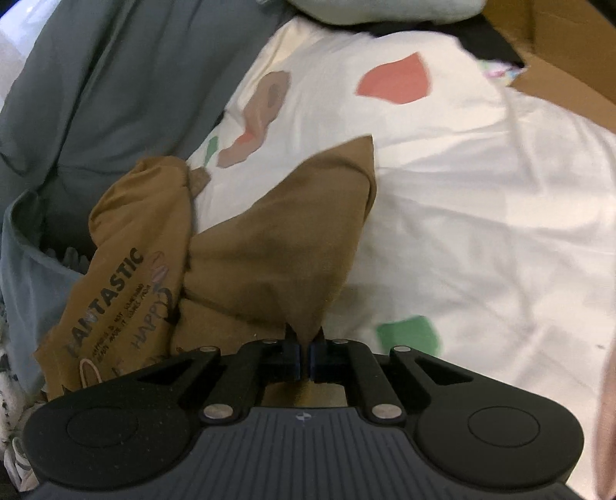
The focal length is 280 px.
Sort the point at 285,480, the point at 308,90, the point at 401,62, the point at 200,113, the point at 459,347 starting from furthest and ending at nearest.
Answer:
the point at 200,113 → the point at 308,90 → the point at 401,62 → the point at 459,347 → the point at 285,480

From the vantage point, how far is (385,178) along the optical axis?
22.0 cm

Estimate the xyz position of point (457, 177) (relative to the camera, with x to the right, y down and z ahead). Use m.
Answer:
(0.120, -0.064, 0.195)

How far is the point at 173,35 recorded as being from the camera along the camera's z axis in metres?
0.28

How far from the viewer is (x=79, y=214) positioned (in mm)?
377

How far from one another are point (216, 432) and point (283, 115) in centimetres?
32.1

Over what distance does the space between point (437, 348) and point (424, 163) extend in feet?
0.49

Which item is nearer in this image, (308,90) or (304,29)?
(308,90)

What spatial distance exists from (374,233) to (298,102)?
18.0 centimetres

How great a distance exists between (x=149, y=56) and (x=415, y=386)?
464 mm

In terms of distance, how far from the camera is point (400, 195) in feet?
0.69

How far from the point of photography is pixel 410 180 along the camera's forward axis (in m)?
0.21

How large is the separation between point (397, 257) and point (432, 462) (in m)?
0.17

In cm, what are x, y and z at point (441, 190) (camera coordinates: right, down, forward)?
(10.5, -5.3, 19.7)

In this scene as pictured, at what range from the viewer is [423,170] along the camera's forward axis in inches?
8.32

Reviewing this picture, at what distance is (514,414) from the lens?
0.04m

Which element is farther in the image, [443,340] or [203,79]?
[203,79]

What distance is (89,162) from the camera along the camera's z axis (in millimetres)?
340

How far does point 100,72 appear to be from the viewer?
0.879ft

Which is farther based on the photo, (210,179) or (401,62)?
(210,179)

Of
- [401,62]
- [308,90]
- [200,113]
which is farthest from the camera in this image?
[200,113]

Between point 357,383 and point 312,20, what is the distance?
0.46 metres

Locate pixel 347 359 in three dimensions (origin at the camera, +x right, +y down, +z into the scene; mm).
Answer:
(14, 33, 90)
